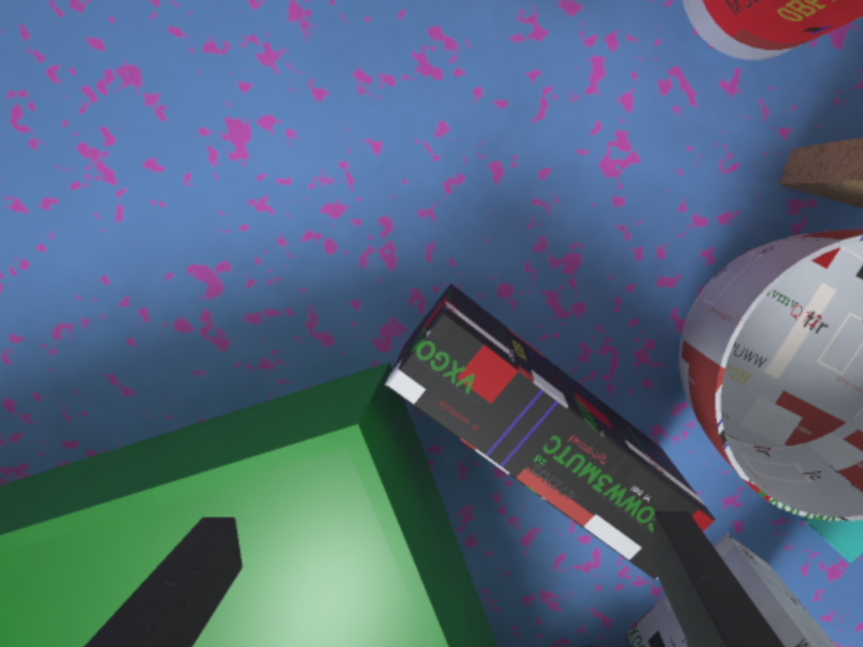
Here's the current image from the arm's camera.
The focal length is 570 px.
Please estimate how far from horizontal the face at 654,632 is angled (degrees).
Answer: 90
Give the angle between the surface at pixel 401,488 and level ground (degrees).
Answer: 90
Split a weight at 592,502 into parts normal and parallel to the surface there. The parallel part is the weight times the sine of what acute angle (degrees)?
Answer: 0
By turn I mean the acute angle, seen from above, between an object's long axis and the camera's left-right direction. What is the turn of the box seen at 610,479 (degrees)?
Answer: 37
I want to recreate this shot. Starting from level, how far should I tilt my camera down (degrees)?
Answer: 77
